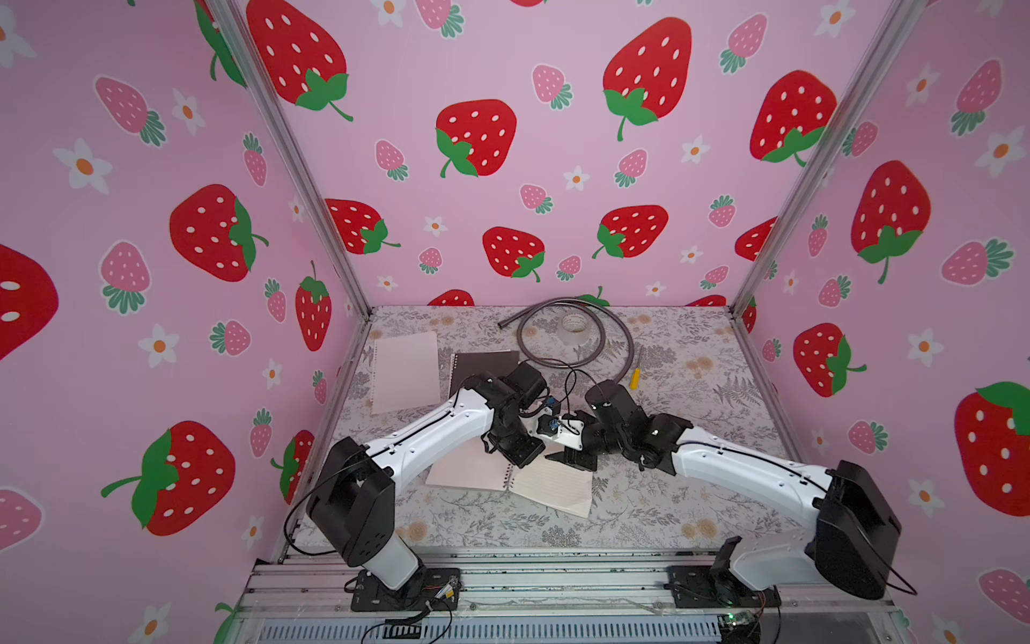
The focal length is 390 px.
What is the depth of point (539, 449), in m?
0.719
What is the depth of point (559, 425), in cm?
66.3
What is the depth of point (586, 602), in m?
0.744
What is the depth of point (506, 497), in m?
0.871
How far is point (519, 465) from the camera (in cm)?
70.4
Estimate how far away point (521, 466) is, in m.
0.705
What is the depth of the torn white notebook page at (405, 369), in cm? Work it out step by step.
True span ≈ 18.0 cm
Edges: (373, 370), (437, 368)
Span in pixels = √((437 - 373)² + (370 - 368)²) = 64 px
Depth = focal length · true span / span in pixels = 390 · 18.0 / 64 = 109.7 cm
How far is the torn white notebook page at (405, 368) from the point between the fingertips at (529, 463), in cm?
48.4
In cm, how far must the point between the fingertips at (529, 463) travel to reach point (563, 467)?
11.0
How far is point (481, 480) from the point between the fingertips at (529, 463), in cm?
11.5
